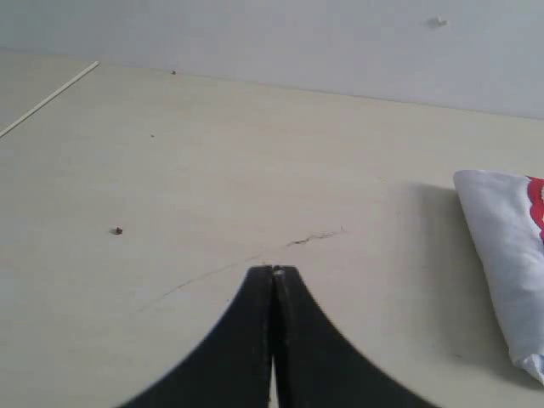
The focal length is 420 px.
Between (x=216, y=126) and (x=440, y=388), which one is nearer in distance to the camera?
(x=440, y=388)

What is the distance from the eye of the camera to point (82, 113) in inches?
21.93

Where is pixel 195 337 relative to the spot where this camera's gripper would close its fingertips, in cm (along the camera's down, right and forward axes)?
(7.6, -5.4, 17.9)

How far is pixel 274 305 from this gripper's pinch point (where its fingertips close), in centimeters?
2.4

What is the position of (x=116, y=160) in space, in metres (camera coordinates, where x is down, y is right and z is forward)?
(-0.028, -0.174, 0.473)

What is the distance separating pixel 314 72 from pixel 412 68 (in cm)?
14.7

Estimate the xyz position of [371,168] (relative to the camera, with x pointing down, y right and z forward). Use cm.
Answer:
(-2.0, 12.1, 49.7)

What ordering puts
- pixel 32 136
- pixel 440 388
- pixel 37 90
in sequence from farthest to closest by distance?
pixel 37 90 → pixel 32 136 → pixel 440 388

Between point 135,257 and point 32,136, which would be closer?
point 135,257

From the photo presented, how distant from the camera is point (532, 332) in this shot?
0.919 ft

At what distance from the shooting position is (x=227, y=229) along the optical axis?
1.282 feet

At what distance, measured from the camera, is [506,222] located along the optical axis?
363mm

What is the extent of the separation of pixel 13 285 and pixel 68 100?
13.17 inches

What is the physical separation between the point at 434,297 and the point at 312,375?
309 mm

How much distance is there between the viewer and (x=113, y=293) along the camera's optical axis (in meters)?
0.32

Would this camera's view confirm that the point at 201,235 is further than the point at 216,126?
No

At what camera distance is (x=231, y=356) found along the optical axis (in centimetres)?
7.3

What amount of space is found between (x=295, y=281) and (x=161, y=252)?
0.28 metres

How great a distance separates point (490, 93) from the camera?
641 mm

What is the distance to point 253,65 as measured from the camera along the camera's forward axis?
2.164ft

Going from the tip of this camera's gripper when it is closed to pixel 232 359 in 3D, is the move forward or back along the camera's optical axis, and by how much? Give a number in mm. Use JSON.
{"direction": "back", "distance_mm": 47}

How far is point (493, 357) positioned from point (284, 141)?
0.33 m

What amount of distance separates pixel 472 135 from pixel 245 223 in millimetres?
373

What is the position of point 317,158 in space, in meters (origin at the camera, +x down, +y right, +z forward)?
(-0.033, 0.057, 0.508)

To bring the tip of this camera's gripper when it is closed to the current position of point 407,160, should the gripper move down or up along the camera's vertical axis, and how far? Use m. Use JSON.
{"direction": "up", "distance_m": 0.063}

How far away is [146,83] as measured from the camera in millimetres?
650

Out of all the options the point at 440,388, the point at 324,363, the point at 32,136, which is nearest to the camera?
the point at 324,363
